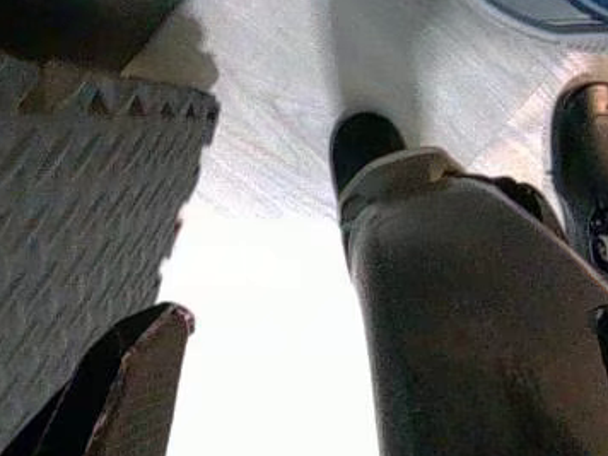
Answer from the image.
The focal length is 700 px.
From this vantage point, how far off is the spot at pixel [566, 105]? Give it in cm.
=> 59.9 cm
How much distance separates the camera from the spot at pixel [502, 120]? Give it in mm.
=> 622 mm
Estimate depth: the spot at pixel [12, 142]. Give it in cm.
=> 22.8 cm
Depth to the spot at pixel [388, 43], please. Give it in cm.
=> 60.9 cm
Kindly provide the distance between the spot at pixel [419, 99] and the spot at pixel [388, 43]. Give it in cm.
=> 5.7 cm
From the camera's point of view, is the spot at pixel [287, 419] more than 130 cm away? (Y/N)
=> N
